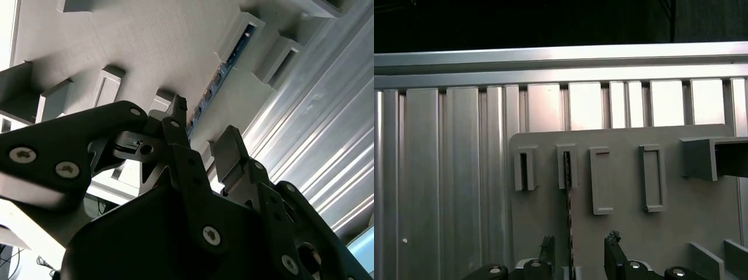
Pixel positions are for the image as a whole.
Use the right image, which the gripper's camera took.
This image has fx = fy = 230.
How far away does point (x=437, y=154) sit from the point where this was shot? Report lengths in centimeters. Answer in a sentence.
The distance between the lens and point (x=437, y=154) is 22.0 cm.

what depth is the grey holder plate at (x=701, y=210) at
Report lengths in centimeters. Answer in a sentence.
The depth of the grey holder plate at (x=701, y=210) is 21.3 cm.

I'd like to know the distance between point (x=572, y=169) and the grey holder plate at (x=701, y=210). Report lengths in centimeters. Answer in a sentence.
Measured in 3D, the distance from point (x=572, y=169) to the grey holder plate at (x=701, y=210) is 12.9 cm.

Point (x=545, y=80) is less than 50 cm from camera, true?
yes

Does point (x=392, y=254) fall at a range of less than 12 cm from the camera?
no

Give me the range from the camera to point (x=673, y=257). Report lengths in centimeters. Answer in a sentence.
The estimated depth of point (x=673, y=257) from the camera is 21.1 cm.

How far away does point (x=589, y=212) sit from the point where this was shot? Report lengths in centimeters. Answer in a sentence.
Point (x=589, y=212) is at a depth of 21.2 cm.

